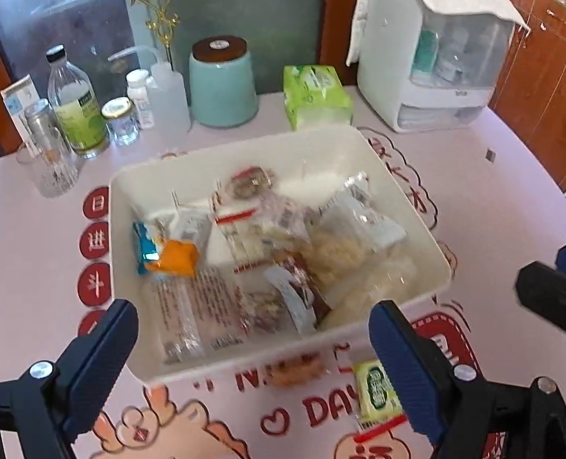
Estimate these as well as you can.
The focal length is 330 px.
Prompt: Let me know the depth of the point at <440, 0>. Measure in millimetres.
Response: The camera is 316 mm from the point at <440, 0>.

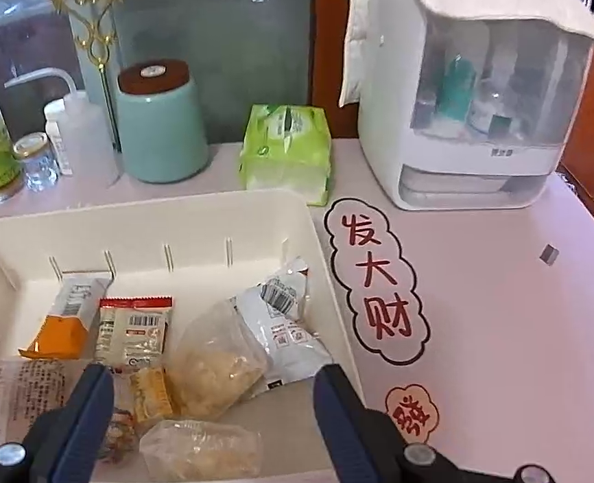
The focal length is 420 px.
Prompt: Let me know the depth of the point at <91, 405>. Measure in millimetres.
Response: The camera is 86 mm from the point at <91, 405>.

